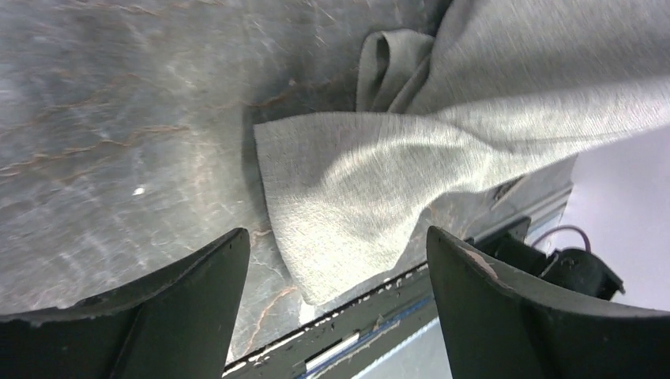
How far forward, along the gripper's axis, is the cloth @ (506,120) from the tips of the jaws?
6.5cm
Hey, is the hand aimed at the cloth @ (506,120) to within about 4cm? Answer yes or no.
No
